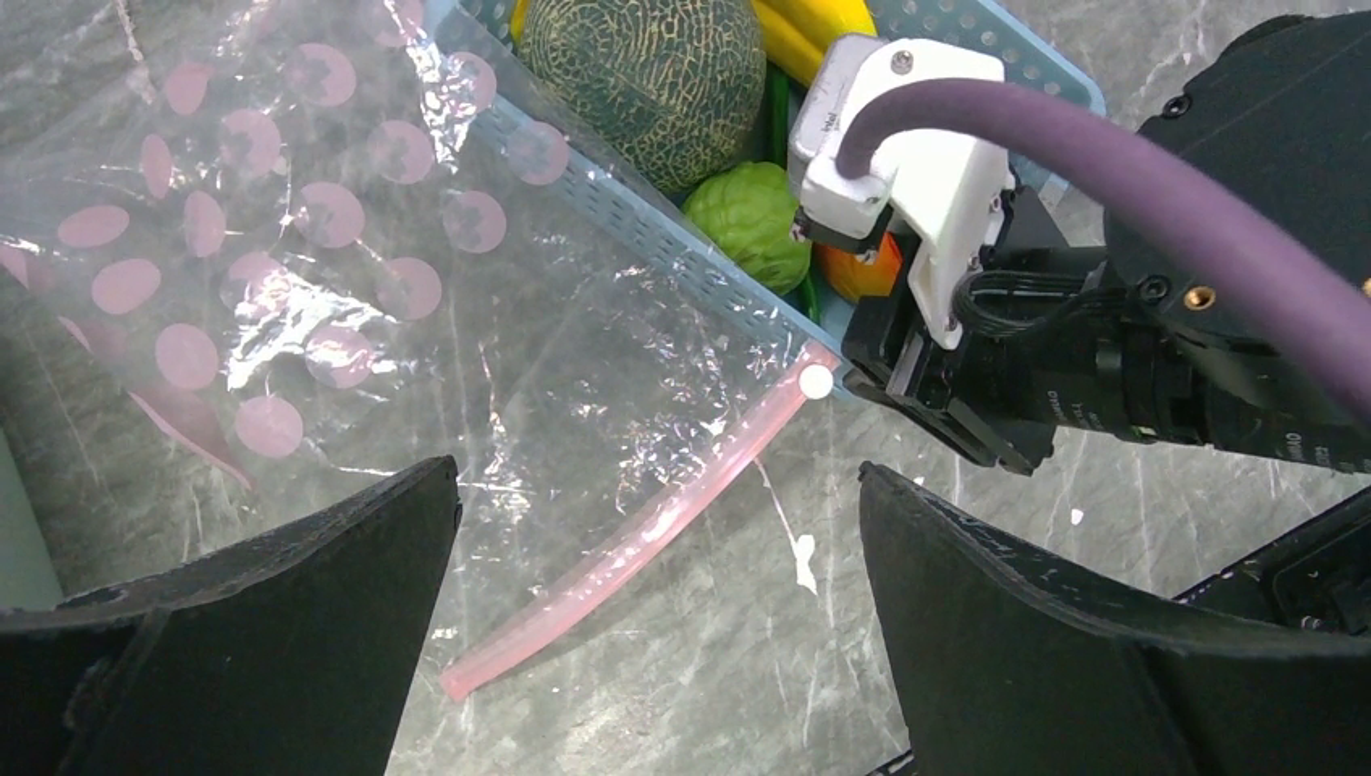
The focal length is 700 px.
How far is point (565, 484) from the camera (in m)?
0.377
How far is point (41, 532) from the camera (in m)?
0.333
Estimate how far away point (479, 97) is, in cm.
29.9
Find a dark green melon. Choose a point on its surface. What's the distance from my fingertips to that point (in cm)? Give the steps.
Where the fingertips would meet: pixel (655, 474), depth ≈ 14.9 cm
Dark green melon: pixel (649, 63), depth ≈ 29.4 cm
Forward = object depth − fingertip depth = 29.4 − 14.9 = 14.5 cm
Right of the fingertips ≈ -0.9 cm
Down from the fingertips ≈ -15.6 cm
Straight-line distance = √(forward² + right² + down²) = √(14.5² + (-0.9)² + (-15.6)²) = 21.3 cm
